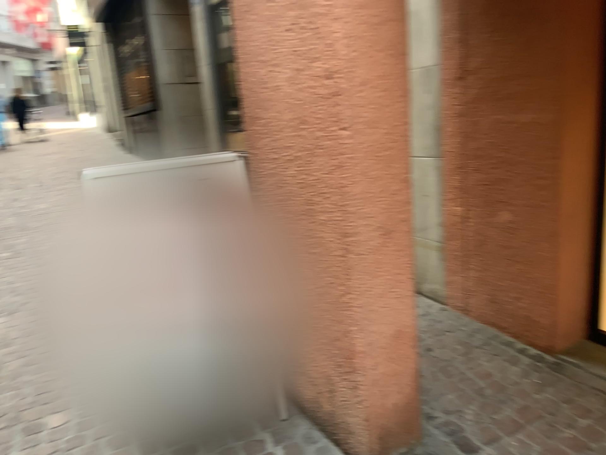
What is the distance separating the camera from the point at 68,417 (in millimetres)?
2289

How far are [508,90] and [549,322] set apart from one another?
114 cm

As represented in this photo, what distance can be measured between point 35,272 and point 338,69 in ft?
11.8

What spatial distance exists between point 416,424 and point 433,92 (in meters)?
1.68

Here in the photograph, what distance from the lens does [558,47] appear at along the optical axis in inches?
87.0

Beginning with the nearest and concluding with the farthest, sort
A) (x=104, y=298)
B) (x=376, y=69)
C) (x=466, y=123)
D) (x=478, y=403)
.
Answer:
(x=376, y=69) < (x=104, y=298) < (x=478, y=403) < (x=466, y=123)

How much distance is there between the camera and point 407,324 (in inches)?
75.2

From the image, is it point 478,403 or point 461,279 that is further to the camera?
point 461,279

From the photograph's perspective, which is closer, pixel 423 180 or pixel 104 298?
pixel 104 298

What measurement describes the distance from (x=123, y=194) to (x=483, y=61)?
1.76m

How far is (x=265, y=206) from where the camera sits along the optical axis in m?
2.02

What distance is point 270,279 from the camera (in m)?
2.13

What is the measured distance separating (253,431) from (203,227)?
2.87 feet

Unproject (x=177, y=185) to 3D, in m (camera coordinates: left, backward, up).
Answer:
(0.49, -2.06, 0.18)

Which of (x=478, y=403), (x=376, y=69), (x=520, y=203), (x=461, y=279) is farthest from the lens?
(x=461, y=279)

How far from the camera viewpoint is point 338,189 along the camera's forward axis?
5.45 ft

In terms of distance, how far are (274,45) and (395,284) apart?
0.95 m

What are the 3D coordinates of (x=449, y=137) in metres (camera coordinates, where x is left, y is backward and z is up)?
(-0.81, -2.67, 0.48)

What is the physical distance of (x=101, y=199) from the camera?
6.34ft

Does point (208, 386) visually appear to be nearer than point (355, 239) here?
No

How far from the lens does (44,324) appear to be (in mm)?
3240

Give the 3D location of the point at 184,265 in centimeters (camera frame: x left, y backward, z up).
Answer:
(46, -206, -15)

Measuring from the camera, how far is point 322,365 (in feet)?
6.21
